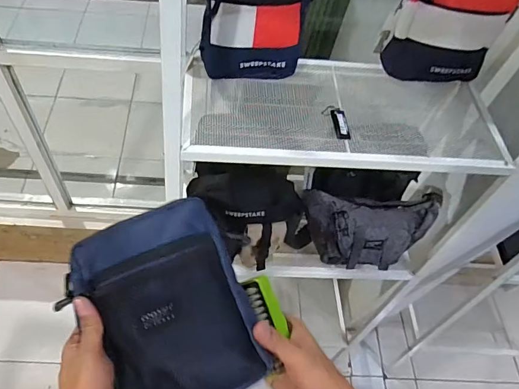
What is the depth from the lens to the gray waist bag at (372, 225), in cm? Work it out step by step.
Edge pixels: (301, 198), (442, 200)
Physical span across the line of sight ≈ 31.8 cm
Span in the image = √((442 − 301)² + (200 − 198)²) = 141 px
Focal length ≈ 400 px
Distance = focal length × physical span ÷ span in the image = 400 × 31.8 ÷ 141 = 90.2 cm
